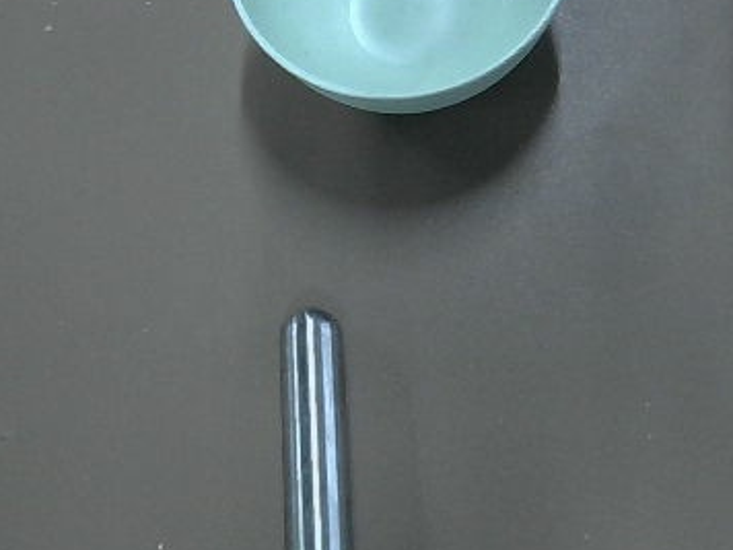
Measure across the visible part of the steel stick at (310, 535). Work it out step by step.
Actual size ≈ 2.4 cm
Opposite edges: (285, 536), (350, 534)
Size in the image = sqrt((350 - 285)^2 + (536 - 534)^2) = 65 px
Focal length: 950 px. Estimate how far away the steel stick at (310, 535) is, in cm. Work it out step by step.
Distance from the camera = focal length * actual size / size in the image = 950 * 2.4 / 65 = 35.1 cm
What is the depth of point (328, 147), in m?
0.402
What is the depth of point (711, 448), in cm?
35.6
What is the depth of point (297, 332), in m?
0.364
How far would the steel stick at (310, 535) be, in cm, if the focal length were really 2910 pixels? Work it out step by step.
Distance from the camera = focal length * actual size / size in the image = 2910 * 2.4 / 65 = 107.4 cm
